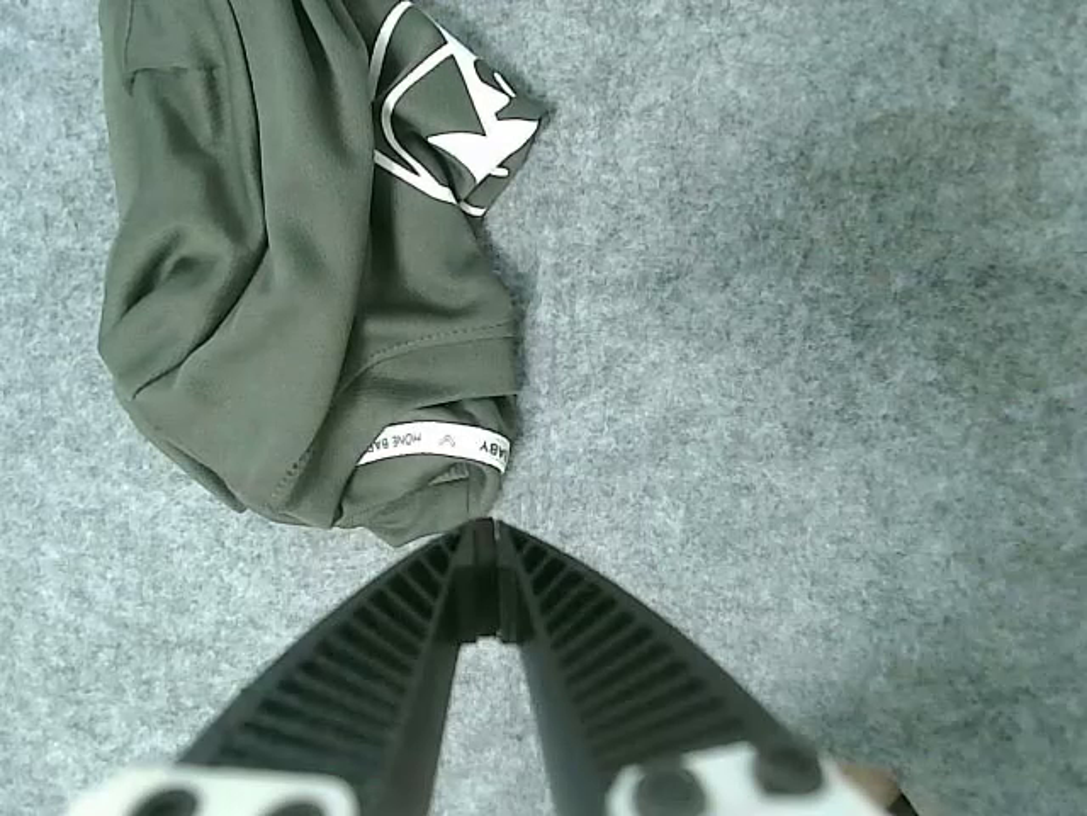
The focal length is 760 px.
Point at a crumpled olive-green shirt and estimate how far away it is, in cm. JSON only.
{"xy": [291, 274], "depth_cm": 21.2}
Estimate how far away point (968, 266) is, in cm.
22.8
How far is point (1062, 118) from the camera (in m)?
0.22
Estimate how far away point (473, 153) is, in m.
0.23
